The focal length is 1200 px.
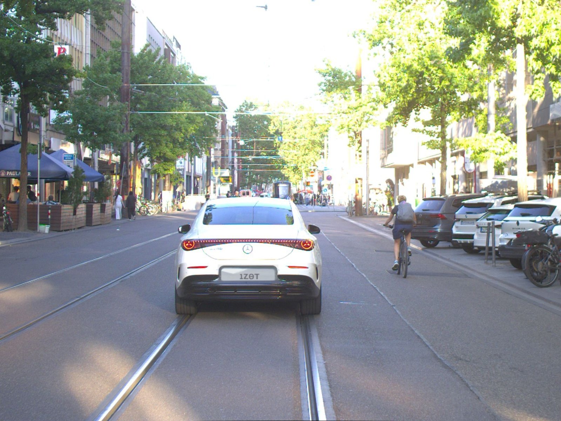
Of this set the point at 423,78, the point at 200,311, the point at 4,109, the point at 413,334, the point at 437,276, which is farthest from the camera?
the point at 4,109

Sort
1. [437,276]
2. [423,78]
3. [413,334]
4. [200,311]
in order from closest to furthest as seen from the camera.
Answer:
[413,334]
[200,311]
[437,276]
[423,78]

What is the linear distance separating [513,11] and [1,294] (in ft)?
47.5

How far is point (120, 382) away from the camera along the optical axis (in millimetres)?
9716

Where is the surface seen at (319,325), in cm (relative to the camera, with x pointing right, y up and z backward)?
(45, -133, -1406)

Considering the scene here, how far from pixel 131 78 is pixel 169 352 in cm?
4931

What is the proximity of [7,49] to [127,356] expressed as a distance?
3310 centimetres

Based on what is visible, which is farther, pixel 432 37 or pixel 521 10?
pixel 432 37

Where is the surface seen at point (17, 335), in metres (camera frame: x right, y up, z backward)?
(-2.81, -1.32, -12.89)

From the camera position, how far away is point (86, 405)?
339 inches

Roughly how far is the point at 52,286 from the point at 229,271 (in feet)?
20.8

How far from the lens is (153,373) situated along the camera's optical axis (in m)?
10.4

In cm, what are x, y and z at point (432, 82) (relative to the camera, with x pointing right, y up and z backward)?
(538, 450, -4254)

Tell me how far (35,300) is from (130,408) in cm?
855

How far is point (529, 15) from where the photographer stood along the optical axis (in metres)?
28.2

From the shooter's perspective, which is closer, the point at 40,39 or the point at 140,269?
the point at 140,269

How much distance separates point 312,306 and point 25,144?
3577 centimetres

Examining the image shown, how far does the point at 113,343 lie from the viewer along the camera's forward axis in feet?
39.9

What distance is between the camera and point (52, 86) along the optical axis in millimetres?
45972

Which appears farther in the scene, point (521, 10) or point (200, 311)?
point (521, 10)

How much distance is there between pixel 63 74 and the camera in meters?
43.5

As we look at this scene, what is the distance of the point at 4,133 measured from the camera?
49.5 metres

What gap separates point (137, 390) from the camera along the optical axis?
9389mm
